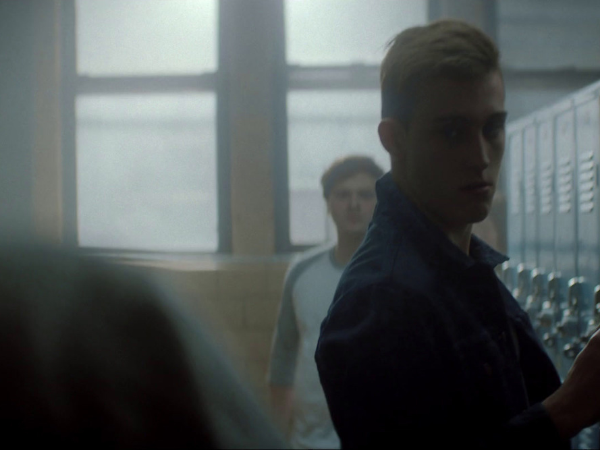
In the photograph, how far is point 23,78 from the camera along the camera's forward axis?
4.00 meters

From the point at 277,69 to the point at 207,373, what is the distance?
12.1ft

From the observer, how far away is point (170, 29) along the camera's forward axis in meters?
4.03

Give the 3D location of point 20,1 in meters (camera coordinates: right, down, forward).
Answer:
(-1.37, -1.10, 4.03)

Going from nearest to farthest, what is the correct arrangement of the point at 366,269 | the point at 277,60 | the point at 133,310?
the point at 133,310
the point at 366,269
the point at 277,60

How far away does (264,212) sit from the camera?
3.87 meters

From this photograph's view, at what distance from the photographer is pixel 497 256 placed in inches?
41.3

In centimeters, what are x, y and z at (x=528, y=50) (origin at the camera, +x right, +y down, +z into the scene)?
(112, -86, 393)

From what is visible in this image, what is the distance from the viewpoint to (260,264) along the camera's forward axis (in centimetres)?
370

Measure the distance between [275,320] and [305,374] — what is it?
1.42 m

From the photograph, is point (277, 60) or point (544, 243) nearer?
point (544, 243)

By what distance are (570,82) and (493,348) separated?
3.33 metres

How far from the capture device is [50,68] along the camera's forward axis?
4032 millimetres

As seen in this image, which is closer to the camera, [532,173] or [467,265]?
[467,265]

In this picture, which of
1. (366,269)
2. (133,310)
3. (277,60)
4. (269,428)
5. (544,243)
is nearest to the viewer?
(133,310)

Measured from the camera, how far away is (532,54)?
155 inches

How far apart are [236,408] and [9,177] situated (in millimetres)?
3988

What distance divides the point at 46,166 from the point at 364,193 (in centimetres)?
228

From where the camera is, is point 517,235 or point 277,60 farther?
point 277,60

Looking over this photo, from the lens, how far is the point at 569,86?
12.9 feet

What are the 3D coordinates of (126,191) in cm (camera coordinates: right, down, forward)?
(-89, -17, 417)

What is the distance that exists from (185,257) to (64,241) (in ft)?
12.4

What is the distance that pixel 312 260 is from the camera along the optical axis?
2278 mm
